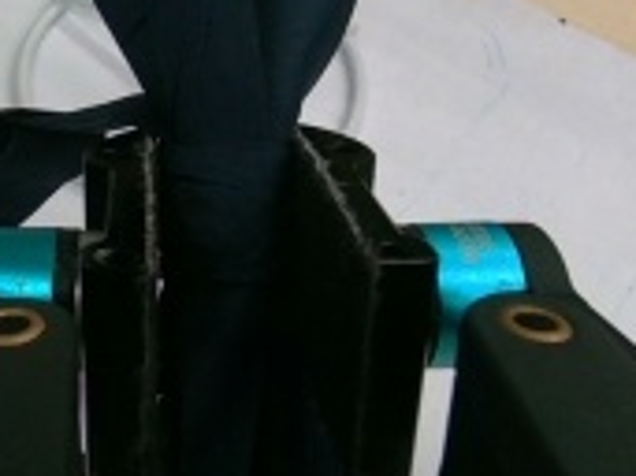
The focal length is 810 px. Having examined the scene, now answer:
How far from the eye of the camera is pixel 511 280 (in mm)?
85

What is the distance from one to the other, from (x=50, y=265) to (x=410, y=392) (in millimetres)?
38

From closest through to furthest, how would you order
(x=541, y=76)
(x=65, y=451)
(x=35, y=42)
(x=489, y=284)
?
(x=65, y=451), (x=489, y=284), (x=35, y=42), (x=541, y=76)

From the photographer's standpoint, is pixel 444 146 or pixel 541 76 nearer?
pixel 444 146

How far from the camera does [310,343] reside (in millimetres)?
95

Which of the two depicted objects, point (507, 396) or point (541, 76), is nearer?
point (507, 396)

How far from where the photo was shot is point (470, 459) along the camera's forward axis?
0.074 m

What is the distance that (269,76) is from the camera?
10.6 cm

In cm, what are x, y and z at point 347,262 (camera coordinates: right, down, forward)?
(0.3, 0.2, 8.4)

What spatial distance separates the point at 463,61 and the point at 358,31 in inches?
1.69

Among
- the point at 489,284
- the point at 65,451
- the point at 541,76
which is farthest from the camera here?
the point at 541,76

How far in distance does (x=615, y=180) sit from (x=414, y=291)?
0.259 m

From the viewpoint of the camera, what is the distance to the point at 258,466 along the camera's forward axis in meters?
0.102

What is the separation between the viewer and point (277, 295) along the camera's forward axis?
0.104 meters

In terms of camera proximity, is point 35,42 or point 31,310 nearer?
point 31,310

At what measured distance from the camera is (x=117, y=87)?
0.305 metres

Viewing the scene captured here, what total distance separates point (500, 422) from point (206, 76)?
5.1cm

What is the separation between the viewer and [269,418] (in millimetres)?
102

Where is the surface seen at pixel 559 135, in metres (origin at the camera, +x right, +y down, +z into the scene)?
(0.088, -0.039, 0.328)

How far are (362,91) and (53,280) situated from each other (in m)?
0.253

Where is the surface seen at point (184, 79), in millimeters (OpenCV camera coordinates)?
(-16, -19, 96)

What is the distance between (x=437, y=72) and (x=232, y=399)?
0.259m

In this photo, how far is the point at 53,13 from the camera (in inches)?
12.42
